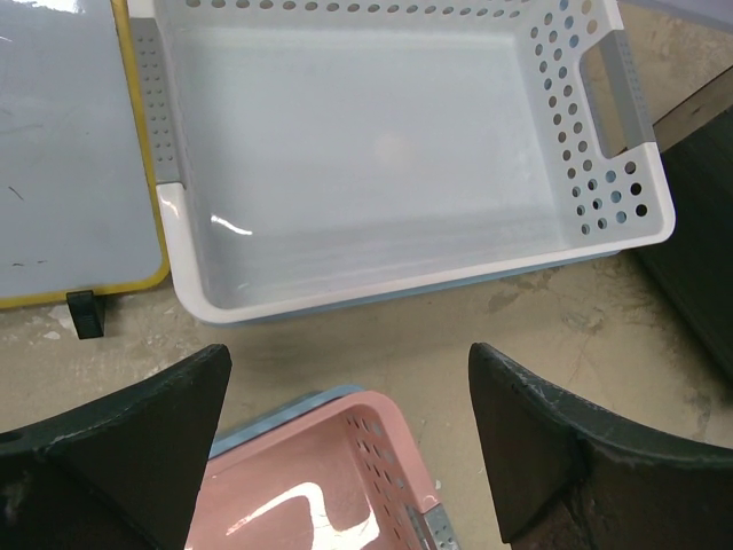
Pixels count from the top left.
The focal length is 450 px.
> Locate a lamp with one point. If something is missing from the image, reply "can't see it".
can't see it
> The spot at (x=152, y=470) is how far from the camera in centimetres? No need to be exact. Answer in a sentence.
The spot at (x=152, y=470) is at a depth of 9 centimeters.
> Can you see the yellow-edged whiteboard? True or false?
True.
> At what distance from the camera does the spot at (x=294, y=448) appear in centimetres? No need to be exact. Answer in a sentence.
Relative to the camera, the spot at (x=294, y=448) sits at a depth of 28 centimeters.
